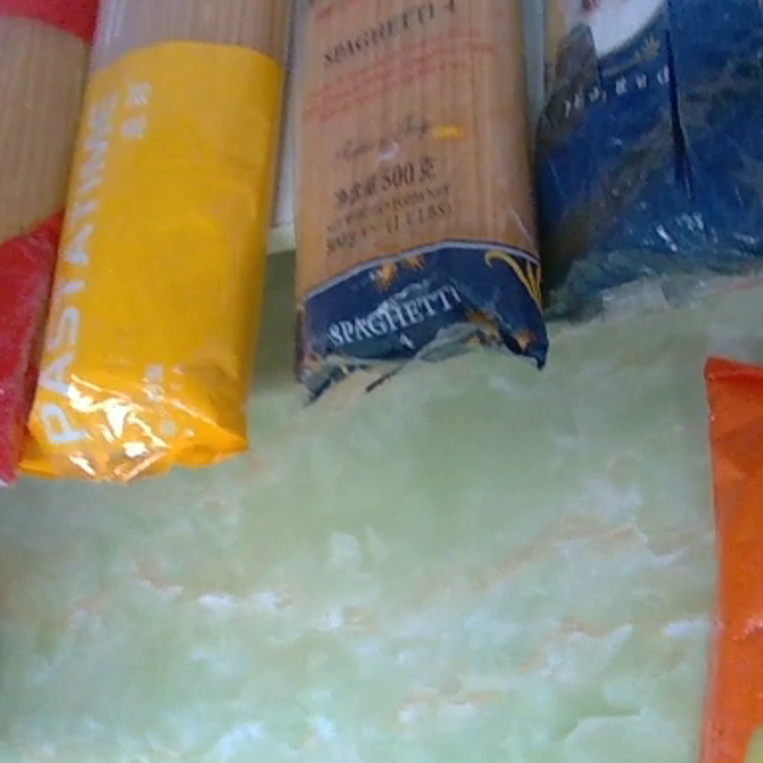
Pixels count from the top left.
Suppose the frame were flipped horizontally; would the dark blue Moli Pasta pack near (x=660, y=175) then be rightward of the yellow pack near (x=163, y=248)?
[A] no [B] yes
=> [A] no
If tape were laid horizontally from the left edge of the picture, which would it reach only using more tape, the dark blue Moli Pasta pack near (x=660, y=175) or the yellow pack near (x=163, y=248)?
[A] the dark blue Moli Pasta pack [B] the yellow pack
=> [A] the dark blue Moli Pasta pack
